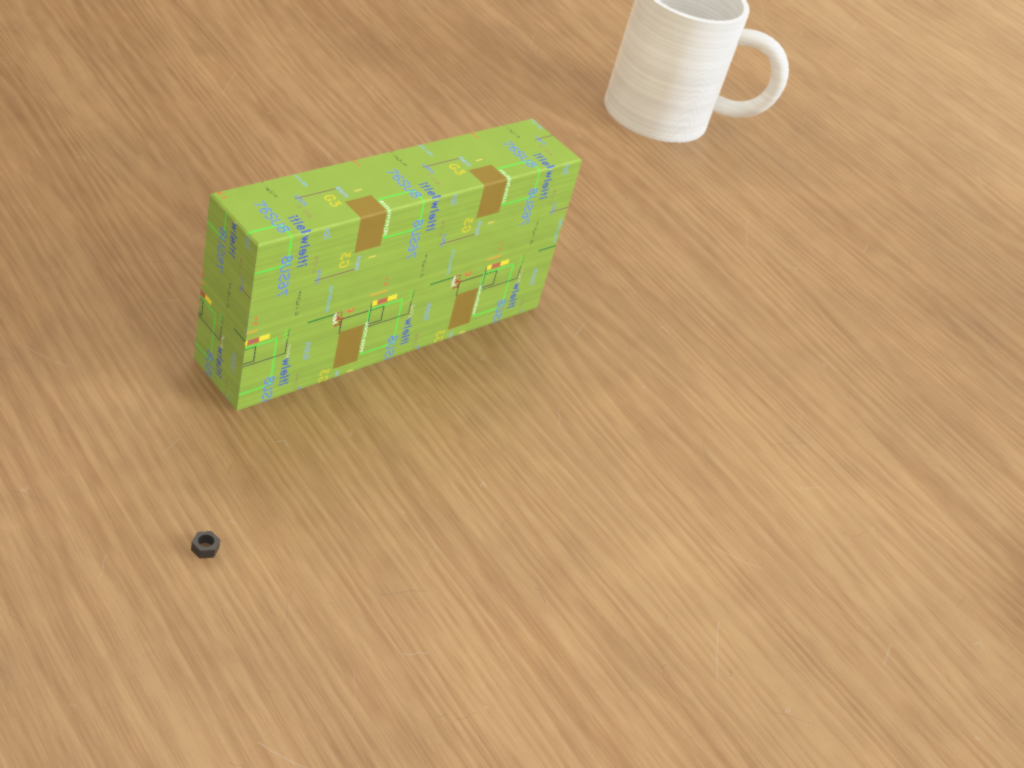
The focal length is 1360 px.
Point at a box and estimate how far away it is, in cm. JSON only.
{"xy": [377, 257], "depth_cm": 58.3}
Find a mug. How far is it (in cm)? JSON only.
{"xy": [685, 67], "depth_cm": 81.5}
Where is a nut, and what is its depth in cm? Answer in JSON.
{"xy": [208, 539], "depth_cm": 53.1}
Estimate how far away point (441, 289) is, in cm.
62.8
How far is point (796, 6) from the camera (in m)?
1.051
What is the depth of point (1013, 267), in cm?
83.2
